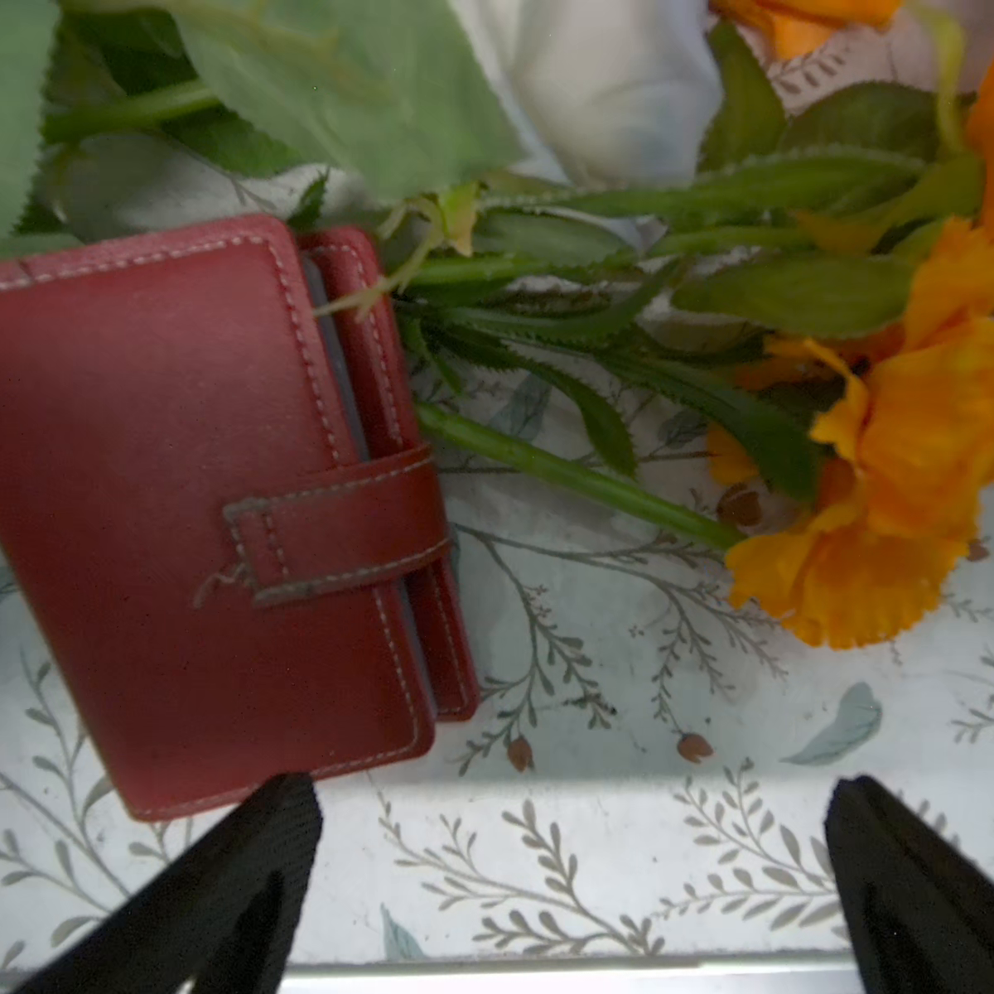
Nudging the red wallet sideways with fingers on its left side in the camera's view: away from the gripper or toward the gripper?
Toward the gripper
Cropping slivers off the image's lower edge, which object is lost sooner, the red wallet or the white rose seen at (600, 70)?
The red wallet
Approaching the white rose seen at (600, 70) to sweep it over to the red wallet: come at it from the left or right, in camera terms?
Right
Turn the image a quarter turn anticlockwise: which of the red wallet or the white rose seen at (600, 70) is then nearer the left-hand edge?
The white rose
